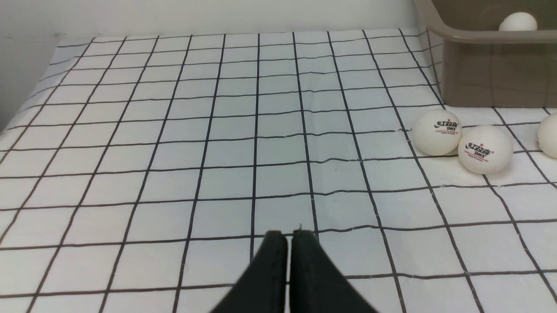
Please tell me the depth of point column 444, row 245 as seen from the camera. Tell me briefly.
Answer: It's about 273 millimeters away.
Which one is more distant from the lens: point column 107, row 295 or point column 82, row 48? Tell me briefly.
Answer: Probably point column 82, row 48.
camera to point column 343, row 42 distance pls
Tell me briefly.
Answer: Around 516 millimeters.
When you look at this picture and think about how far things are from the camera, which would you say is nearer, point column 329, row 31 or point column 539, row 178? Tell me briefly.
Answer: Should be point column 539, row 178.
